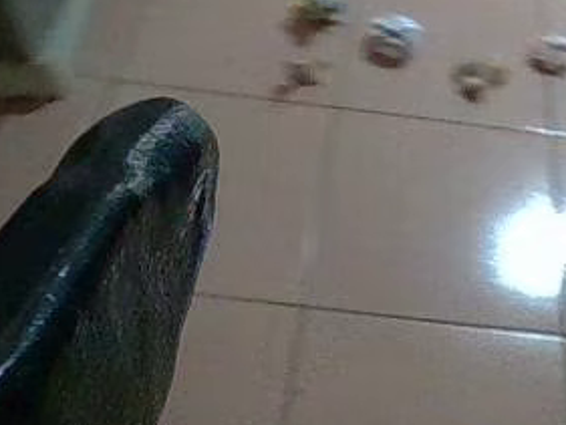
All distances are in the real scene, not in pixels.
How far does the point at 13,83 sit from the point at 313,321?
1.479 feet

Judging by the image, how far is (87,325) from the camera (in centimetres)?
6.8

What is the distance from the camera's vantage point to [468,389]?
0.838m

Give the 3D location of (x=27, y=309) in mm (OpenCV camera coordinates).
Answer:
(-19, 7, 66)

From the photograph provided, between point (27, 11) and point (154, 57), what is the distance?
0.566 feet

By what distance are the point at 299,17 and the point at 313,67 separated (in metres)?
0.090

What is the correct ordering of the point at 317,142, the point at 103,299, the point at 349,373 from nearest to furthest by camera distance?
the point at 103,299 → the point at 349,373 → the point at 317,142

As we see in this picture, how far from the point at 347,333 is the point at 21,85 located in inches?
18.94

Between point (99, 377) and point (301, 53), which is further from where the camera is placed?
point (301, 53)

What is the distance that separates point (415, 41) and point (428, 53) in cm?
2.6

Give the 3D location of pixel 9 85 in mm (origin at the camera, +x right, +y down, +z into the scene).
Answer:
(-317, -151, 996)

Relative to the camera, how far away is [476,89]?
1025mm

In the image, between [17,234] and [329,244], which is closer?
[17,234]

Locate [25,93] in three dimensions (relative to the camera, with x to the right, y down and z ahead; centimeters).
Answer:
(-30.3, -14.4, 101.1)

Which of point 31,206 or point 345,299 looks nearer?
point 31,206

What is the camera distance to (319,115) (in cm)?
100.2

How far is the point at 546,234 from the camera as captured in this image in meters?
0.918

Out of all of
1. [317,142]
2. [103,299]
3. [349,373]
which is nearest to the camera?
[103,299]

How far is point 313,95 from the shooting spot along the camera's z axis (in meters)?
1.017

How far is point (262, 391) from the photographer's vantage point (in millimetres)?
845

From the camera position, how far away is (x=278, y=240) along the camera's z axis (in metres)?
0.919

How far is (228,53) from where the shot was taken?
1053 mm

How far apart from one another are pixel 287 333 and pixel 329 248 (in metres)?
0.105
